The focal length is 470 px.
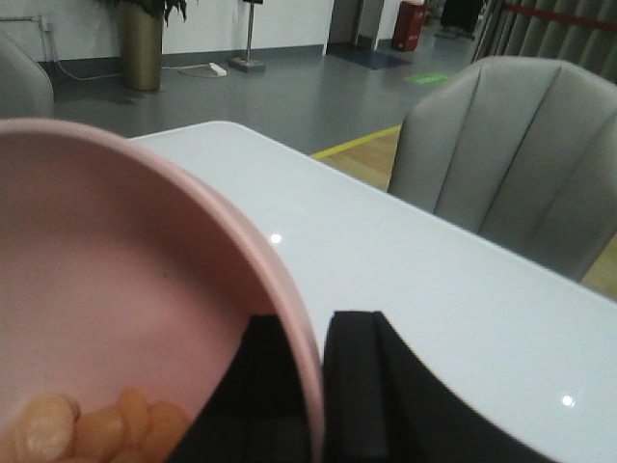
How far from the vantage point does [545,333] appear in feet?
1.653

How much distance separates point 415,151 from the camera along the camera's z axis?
1.087 metres

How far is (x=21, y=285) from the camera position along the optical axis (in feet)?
0.487

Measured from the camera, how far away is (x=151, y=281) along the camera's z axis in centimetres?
15.3

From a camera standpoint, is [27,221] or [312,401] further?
[27,221]

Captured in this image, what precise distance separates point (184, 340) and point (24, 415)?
0.053 meters

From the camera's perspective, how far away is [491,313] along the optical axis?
517mm

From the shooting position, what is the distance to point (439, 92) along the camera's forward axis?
106.3cm

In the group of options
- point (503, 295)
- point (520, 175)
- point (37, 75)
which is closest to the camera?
point (503, 295)

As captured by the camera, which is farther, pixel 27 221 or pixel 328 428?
pixel 27 221

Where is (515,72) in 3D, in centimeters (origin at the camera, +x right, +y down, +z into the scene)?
(45.6, -32.1, 104.0)

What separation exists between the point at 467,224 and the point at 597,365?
2.300 feet

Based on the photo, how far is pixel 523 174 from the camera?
1047 millimetres

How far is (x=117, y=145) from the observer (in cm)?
10.9

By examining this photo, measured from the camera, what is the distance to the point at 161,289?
153 mm

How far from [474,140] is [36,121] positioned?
1079 millimetres

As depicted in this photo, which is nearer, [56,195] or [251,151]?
[56,195]

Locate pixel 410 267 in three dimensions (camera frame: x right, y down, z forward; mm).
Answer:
(126, 57, 570)

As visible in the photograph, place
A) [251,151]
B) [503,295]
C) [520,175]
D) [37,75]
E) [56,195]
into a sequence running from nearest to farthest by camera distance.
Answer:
1. [56,195]
2. [503,295]
3. [251,151]
4. [37,75]
5. [520,175]

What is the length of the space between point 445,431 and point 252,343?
0.042 m

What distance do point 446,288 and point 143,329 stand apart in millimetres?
446

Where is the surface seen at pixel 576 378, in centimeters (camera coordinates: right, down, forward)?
(25.7, 14.9, 45.3)

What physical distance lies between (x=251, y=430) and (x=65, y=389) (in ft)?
0.373
